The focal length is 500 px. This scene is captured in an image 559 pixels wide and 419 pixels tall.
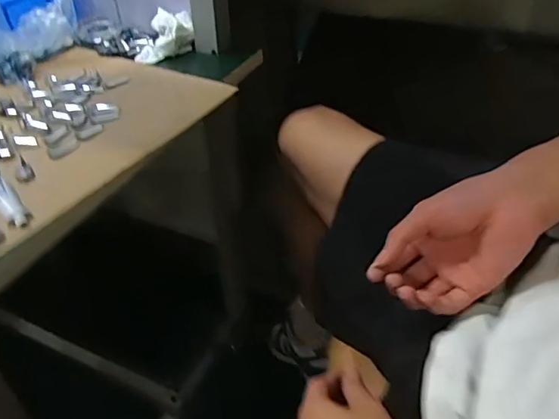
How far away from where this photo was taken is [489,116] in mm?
903

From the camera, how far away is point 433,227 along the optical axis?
42.3cm

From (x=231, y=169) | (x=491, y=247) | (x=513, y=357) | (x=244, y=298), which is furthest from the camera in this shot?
(x=244, y=298)

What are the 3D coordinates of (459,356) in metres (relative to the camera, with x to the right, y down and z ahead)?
(0.139, 0.114, 0.393)

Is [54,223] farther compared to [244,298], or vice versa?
[244,298]

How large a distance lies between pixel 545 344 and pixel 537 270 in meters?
0.10

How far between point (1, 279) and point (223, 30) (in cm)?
46.8

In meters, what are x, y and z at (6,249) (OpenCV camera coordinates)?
(-0.231, 0.034, 0.406)

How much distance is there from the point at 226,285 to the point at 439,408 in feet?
2.93

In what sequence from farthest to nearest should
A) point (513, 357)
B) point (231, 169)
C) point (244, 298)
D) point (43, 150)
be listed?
1. point (244, 298)
2. point (231, 169)
3. point (43, 150)
4. point (513, 357)

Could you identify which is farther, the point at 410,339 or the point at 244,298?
the point at 244,298

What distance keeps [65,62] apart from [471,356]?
643 millimetres

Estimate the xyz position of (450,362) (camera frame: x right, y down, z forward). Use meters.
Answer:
(0.132, 0.119, 0.395)

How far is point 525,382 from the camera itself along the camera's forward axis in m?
0.34

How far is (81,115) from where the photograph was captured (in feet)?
1.90

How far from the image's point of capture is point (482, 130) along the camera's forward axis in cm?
91.2

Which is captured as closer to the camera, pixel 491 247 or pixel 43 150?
pixel 491 247

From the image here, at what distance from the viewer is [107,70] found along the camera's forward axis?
2.220ft

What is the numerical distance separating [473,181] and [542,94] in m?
0.57

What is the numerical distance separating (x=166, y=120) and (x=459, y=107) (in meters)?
0.57

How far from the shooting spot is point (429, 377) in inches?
15.72

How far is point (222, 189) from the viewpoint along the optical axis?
3.224ft

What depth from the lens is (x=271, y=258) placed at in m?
1.24
